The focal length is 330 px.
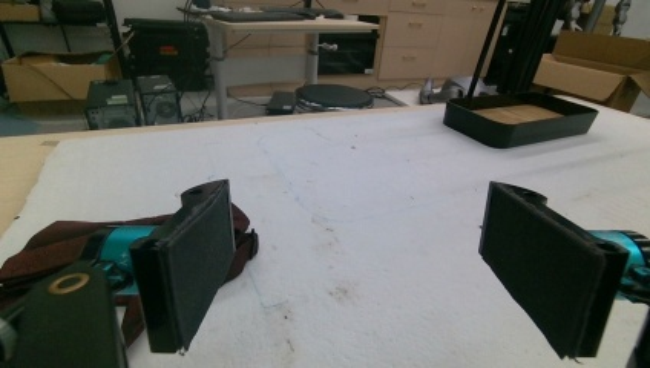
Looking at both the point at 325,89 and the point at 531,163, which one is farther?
the point at 325,89

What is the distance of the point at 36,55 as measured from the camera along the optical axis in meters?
2.034

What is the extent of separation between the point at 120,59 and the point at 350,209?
2.656 metres

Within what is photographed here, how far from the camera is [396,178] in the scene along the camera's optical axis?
0.995 ft

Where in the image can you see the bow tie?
(46, 243)

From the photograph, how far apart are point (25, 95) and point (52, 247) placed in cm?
241.0

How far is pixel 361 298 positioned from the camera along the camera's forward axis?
0.602ft

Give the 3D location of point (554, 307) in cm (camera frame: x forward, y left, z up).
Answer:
(7.3, -5.0, -2.7)

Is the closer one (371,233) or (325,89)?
(371,233)

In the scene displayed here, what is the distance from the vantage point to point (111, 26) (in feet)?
7.317

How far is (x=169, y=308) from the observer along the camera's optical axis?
0.066 meters

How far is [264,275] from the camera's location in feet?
0.631

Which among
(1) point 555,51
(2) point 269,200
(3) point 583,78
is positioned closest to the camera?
(2) point 269,200

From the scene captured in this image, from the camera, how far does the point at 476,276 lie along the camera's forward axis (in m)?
0.204

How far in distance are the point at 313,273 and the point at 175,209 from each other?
116 mm

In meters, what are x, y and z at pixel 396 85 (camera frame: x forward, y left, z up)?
(3.057, -0.652, 0.911)

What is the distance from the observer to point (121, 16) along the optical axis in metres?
2.373

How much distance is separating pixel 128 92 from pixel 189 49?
1298 mm
